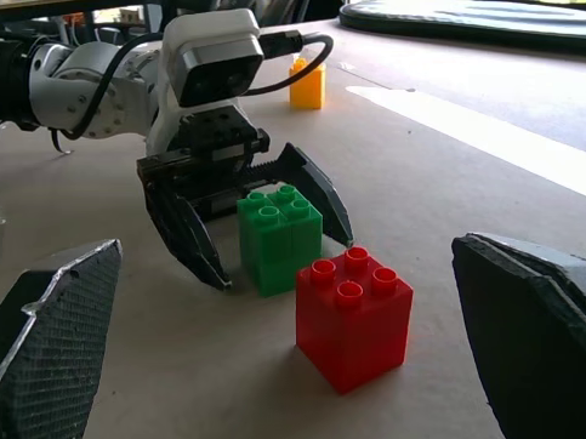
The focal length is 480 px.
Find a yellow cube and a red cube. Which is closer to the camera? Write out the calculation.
Yellow cube: pixel (307, 92), depth ≈ 44.1 cm
Red cube: pixel (353, 301), depth ≈ 15.8 cm
Comparison: 15.8 < 44.1
Closer: red cube
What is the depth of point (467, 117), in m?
0.396
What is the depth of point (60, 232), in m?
0.289
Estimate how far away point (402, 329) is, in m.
0.171
